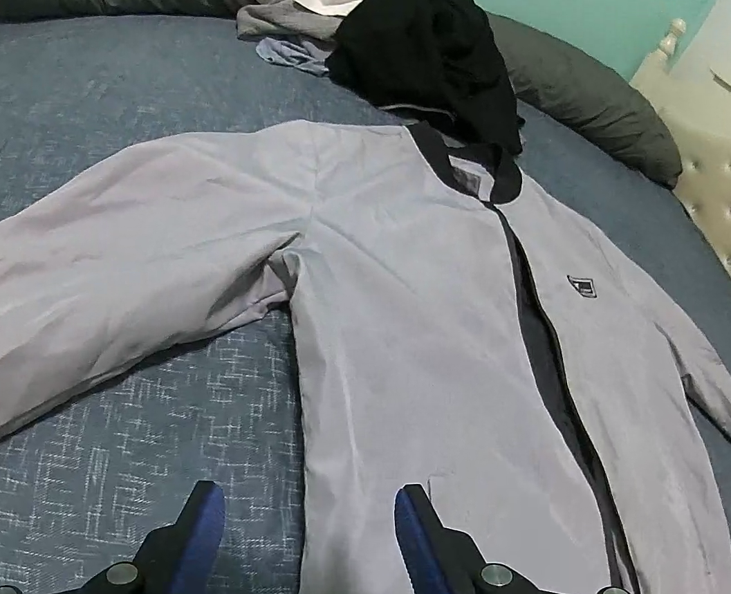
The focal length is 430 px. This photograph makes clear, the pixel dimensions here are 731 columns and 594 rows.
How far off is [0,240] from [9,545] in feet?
0.654

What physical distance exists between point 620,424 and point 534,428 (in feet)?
0.443

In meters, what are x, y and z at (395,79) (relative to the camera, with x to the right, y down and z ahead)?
(0.051, -0.311, 0.551)

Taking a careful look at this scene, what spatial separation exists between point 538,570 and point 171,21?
92.1cm

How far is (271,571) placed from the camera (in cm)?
18.3

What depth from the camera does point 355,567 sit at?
191 millimetres

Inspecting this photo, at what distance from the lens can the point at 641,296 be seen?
521 millimetres

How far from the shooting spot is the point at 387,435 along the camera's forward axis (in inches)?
9.70

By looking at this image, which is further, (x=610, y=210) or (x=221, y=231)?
(x=610, y=210)

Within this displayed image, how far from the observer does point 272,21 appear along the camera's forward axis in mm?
602

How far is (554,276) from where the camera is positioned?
1.496 feet

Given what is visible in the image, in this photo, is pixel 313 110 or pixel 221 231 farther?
pixel 313 110

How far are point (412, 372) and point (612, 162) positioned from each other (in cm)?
103.0

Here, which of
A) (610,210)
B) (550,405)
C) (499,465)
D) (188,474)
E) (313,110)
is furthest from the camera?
(610,210)

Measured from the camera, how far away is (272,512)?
205 mm

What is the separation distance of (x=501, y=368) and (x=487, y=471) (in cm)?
9.1

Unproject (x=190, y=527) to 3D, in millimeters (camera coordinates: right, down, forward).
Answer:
(-39, 52, 80)

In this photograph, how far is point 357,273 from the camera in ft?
0.998

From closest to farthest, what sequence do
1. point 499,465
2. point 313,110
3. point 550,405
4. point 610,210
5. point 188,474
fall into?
point 188,474 < point 499,465 < point 550,405 < point 313,110 < point 610,210

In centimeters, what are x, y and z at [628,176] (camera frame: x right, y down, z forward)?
(70.4, -35.0, 95.3)

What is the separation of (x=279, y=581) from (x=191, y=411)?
11.0 cm

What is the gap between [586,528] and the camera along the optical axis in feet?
0.874

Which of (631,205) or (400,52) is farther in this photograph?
(631,205)
